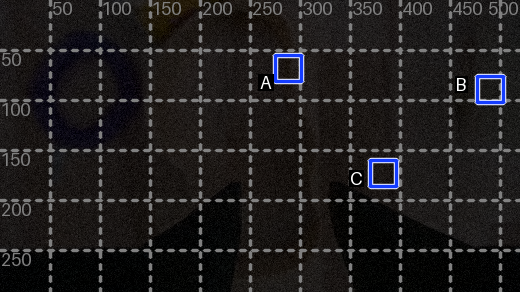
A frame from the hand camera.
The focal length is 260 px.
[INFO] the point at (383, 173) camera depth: 0.146 metres
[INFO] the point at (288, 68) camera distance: 0.137 metres
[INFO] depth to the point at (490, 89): 0.145 metres
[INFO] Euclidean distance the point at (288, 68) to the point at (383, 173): 0.078 metres
